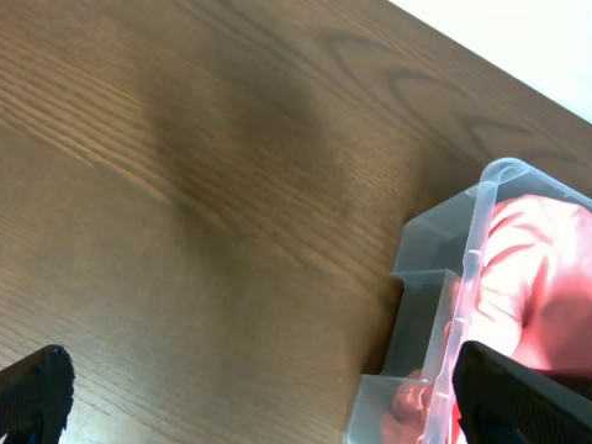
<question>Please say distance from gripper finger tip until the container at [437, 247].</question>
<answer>~30.0 cm.</answer>
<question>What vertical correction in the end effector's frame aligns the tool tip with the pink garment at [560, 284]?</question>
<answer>Down by 9.1 cm.</answer>
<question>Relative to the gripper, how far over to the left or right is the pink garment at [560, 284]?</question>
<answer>Right by 21.7 cm.</answer>
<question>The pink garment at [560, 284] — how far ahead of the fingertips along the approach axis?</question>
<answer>~16.3 cm.</answer>
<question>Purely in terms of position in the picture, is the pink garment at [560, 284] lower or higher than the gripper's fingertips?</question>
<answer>Higher.</answer>
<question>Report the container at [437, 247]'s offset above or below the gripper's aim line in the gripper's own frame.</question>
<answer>Down by 10.1 cm.</answer>
